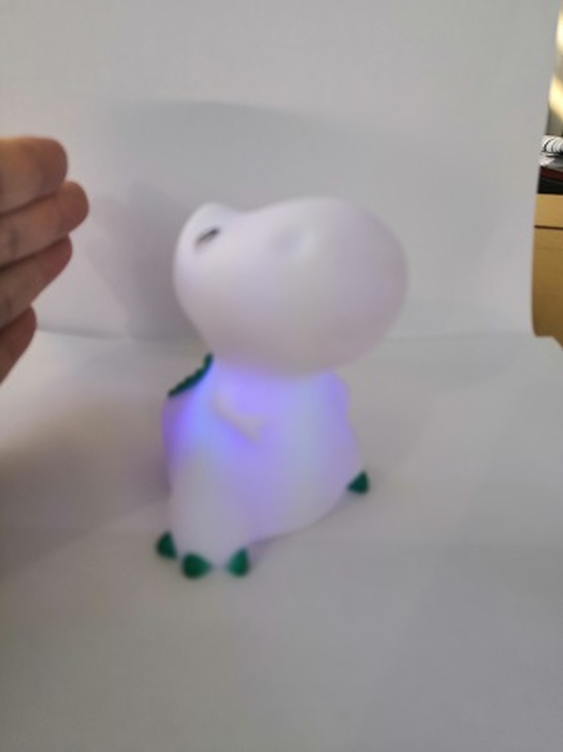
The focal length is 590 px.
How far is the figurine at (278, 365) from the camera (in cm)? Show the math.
Edges: (271, 204), (246, 572)
Physical size ≈ 15.1 cm
Apparent size = sqrt((271 - 246)^2 + (572 - 204)^2) = 369 px
Depth = focal length * physical size / apparent size = 590 * 15.1 / 369 = 24.1 cm
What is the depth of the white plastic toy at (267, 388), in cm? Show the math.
Edges: (267, 206), (243, 575)
Physical size ≈ 15.1 cm
Apparent size = sqrt((267 - 243)^2 + (575 - 206)^2) = 370 px
Depth = focal length * physical size / apparent size = 590 * 15.1 / 370 = 24.1 cm
